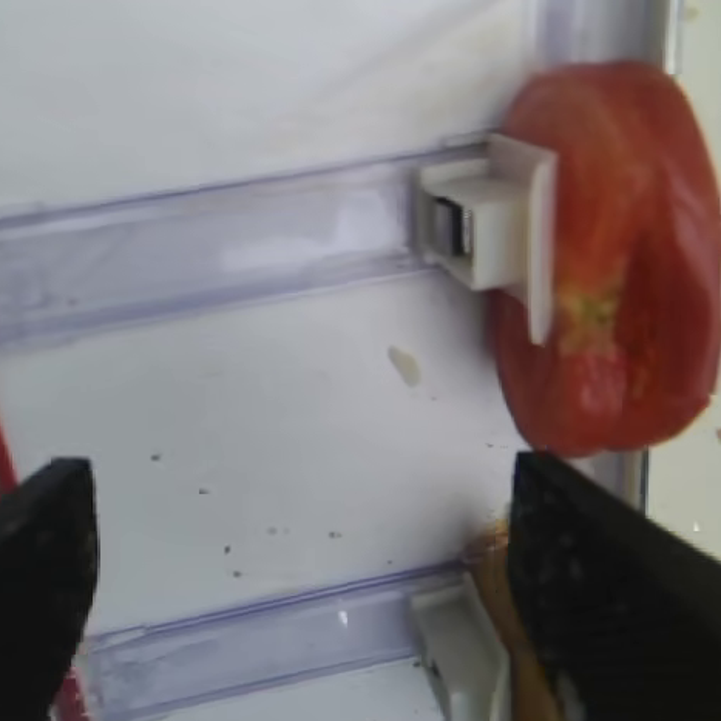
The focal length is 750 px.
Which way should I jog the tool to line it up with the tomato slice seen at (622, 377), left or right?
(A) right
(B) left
(A)
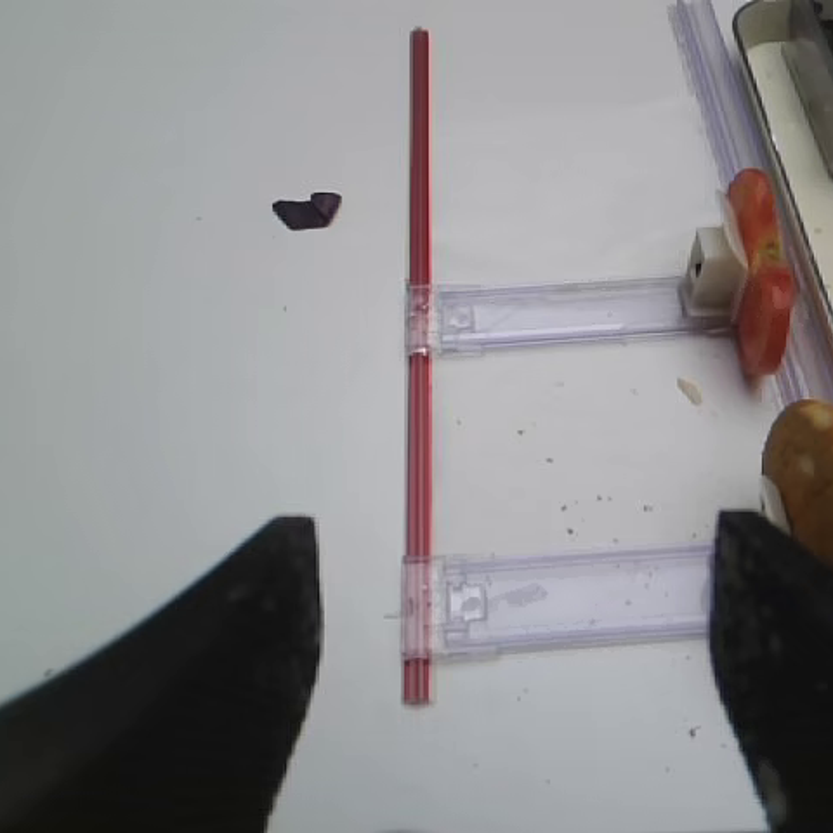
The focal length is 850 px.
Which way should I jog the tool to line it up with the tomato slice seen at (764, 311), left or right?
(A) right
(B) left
(A)
